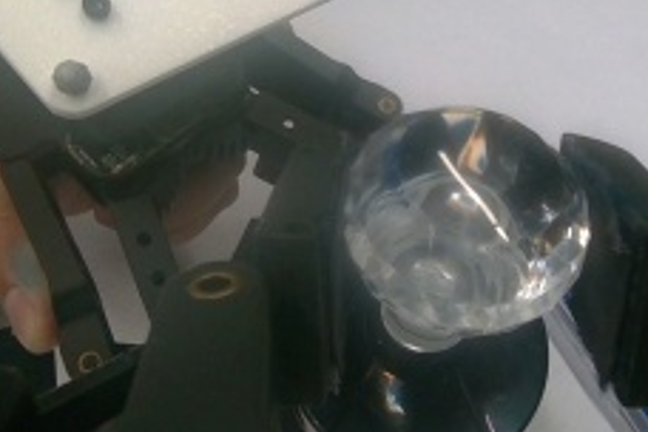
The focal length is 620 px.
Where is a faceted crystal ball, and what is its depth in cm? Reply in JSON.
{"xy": [467, 228], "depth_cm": 8.2}
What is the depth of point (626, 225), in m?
0.079
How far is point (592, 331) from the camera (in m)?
0.089
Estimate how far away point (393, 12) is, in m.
0.412
